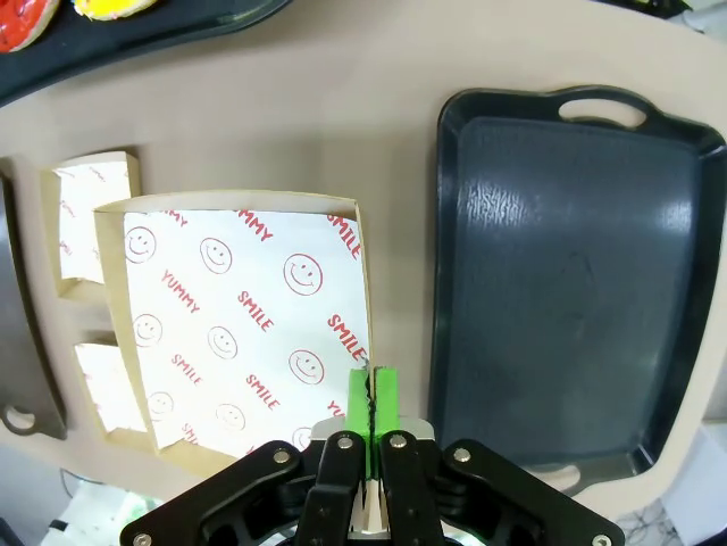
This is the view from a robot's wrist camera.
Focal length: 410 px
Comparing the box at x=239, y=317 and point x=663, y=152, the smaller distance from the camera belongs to the box at x=239, y=317.
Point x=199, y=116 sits 31.5 cm from the camera.
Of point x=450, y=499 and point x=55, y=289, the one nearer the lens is point x=450, y=499.
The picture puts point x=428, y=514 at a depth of 7.3 cm.
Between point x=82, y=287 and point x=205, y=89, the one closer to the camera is point x=205, y=89.
